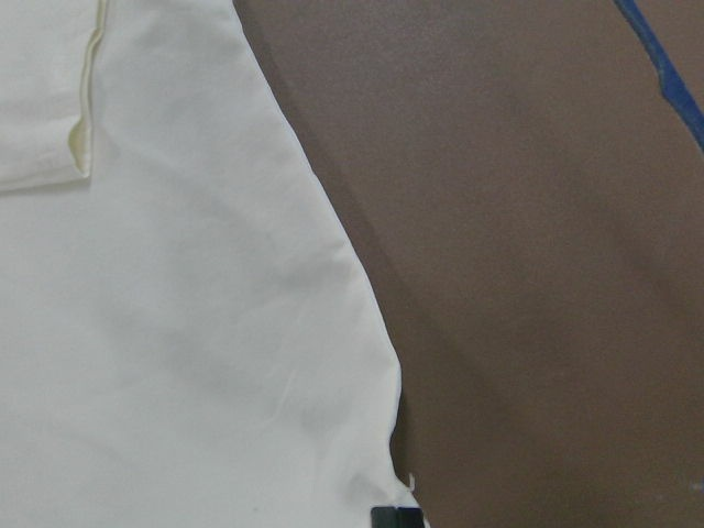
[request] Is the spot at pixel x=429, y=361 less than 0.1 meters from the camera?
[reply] Nope.
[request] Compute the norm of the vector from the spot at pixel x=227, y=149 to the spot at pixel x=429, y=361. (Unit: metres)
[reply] 0.128
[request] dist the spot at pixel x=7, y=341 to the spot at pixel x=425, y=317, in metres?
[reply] 0.187
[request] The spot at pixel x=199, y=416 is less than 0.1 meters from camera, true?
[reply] Nope.
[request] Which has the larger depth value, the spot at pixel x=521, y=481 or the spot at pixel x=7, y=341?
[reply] spot at pixel x=7, y=341
